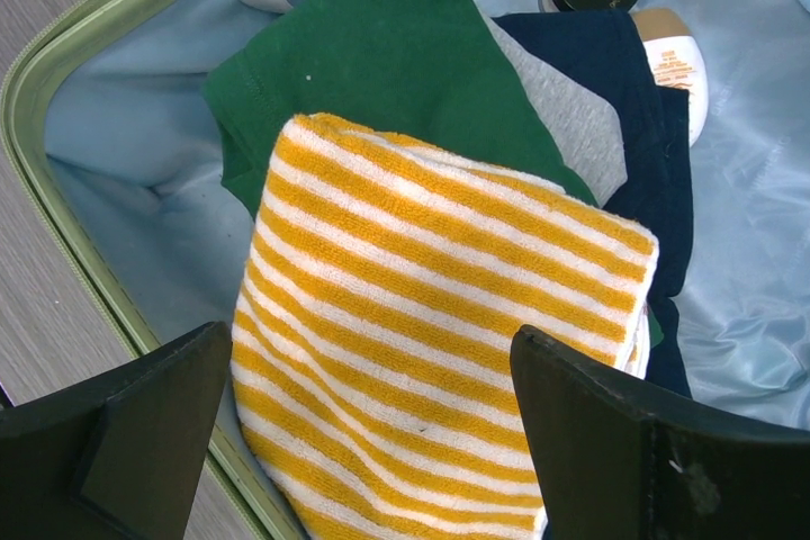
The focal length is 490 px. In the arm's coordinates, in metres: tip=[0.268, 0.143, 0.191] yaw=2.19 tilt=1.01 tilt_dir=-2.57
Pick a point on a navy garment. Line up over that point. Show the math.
Navy garment: at (585, 42)
Going straight down, the gripper lands at: (355, 337)
Error right in the picture ≈ 0.141 m
Error up in the picture ≈ 0.179 m
Picture right, in the arm's axes = (cos(yaw), sin(yaw)) = (cos(2.19), sin(2.19)) = (-0.580, 0.814)
Picture up, in the arm's axes = (-sin(yaw), cos(yaw)) = (-0.814, -0.580)
Move = error right × picture right + error up × picture up = 0.141 × (-0.580, 0.814) + 0.179 × (-0.814, -0.580) = (-0.227, 0.011) m
New position = tip + move = (0.268, 0.143) + (-0.227, 0.011) = (0.041, 0.154) m
Length of the move = √((-0.227)² + 0.011²) = 0.227 m
Lined up to begin with (within 0.02 m)? 0.227 ≥ 0.02, so no
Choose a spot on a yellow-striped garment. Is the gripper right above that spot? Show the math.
Yellow-striped garment: at (425, 248)
Going straight down, the gripper lands at: (355, 337)
Error right in the picture ≈ 0.029 m
Error up in the picture ≈ 0.038 m
Picture right, in the arm's axes = (cos(yaw), sin(yaw)) = (cos(2.19), sin(2.19)) = (-0.580, 0.814)
Picture up, in the arm's axes = (-sin(yaw), cos(yaw)) = (-0.814, -0.580)
Move = error right × picture right + error up × picture up = 0.029 × (-0.580, 0.814) + 0.038 × (-0.814, -0.580) = (-0.048, 0.002) m
New position = tip + move = (0.268, 0.143) + (-0.048, 0.002) = (0.220, 0.145) m
Length of the move = √((-0.048)² + 0.002²) = 0.048 m
Lined up (within 0.02 m)? 0.048 ≥ 0.02, so no
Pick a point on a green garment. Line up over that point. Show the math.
Green garment: at (396, 64)
Going straight down, the gripper lands at: (355, 337)
Error right in the picture ≈ 0.020 m
Error up in the picture ≈ 0.138 m
Picture right, in the arm's axes = (cos(yaw), sin(yaw)) = (cos(2.19), sin(2.19)) = (-0.580, 0.814)
Picture up, in the arm's axes = (-sin(yaw), cos(yaw)) = (-0.814, -0.580)
Move = error right × picture right + error up × picture up = 0.020 × (-0.580, 0.814) + 0.138 × (-0.814, -0.580) = (-0.124, -0.064) m
New position = tip + move = (0.268, 0.143) + (-0.124, -0.064) = (0.144, 0.079) m
Length of the move = √((-0.124)² + (-0.064)²) = 0.140 m
Lined up to begin with (within 0.02 m)? 0.140 ≥ 0.02, so no
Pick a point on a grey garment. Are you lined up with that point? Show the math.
Grey garment: at (578, 117)
Going straight down, the gripper lands at: (355, 337)
Error right in the picture ≈ 0.132 m
Error up in the picture ≈ 0.128 m
Picture right, in the arm's axes = (cos(yaw), sin(yaw)) = (cos(2.19), sin(2.19)) = (-0.580, 0.814)
Picture up, in the arm's axes = (-sin(yaw), cos(yaw)) = (-0.814, -0.580)
Move = error right × picture right + error up × picture up = 0.132 × (-0.580, 0.814) + 0.128 × (-0.814, -0.580) = (-0.181, 0.033) m
New position = tip + move = (0.268, 0.143) + (-0.181, 0.033) = (0.087, 0.176) m
Length of the move = √((-0.181)² + 0.033²) = 0.184 m
Lined up (within 0.02 m)? 0.184 ≥ 0.02, so no
